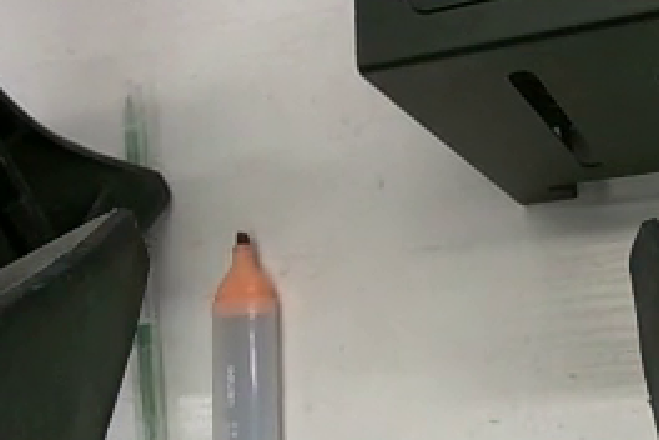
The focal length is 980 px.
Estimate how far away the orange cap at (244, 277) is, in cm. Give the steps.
True span ≈ 2.9 cm
Edges: (244, 233), (244, 311)
Span in the image = 311 − 233 = 78 px
Depth = focal length × true span / span in the image = 980 × 2.9 / 78 = 36.4 cm
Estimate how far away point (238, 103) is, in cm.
38.1
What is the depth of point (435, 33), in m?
0.208
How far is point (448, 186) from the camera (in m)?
0.340
